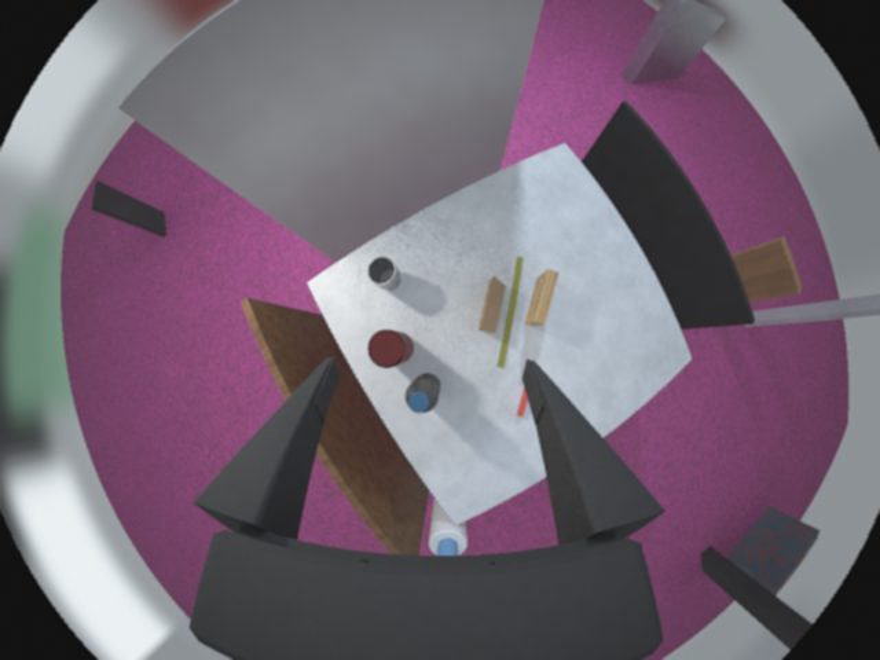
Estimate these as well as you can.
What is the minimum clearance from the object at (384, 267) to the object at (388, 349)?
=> roughly 8 cm
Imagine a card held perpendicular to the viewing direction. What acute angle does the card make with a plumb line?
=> roughly 87°
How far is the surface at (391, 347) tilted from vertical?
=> roughly 90°
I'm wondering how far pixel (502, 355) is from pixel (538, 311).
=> roughly 12 cm
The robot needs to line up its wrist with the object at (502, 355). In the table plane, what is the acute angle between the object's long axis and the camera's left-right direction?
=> roughly 78°
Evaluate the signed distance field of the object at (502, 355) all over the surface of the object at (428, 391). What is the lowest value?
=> roughly 12 cm
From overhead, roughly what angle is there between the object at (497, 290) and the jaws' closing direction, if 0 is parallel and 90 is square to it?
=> roughly 77°
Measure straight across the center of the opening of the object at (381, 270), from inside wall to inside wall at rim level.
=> roughly 5 cm
